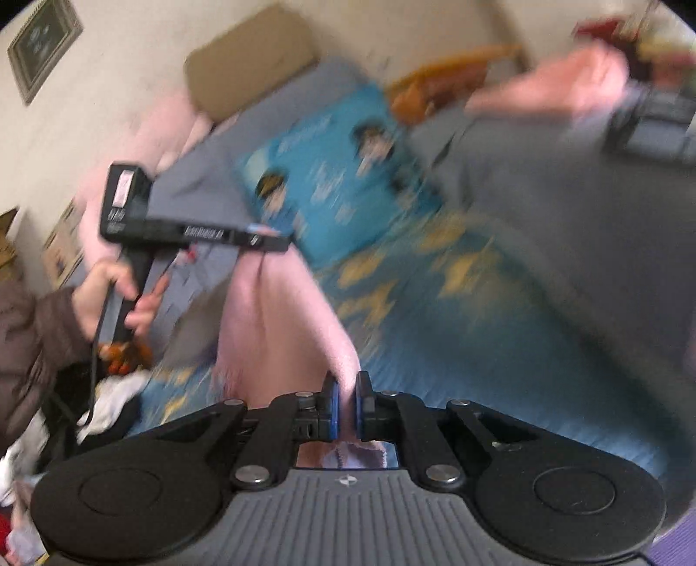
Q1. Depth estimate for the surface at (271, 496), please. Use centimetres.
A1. 4.9cm

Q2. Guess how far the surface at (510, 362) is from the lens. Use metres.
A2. 0.275m

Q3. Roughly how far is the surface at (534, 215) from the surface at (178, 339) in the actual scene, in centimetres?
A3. 63.4cm

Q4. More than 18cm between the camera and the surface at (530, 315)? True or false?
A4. true

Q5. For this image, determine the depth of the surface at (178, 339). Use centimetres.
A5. 58.0cm

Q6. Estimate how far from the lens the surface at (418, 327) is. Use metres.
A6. 0.381m

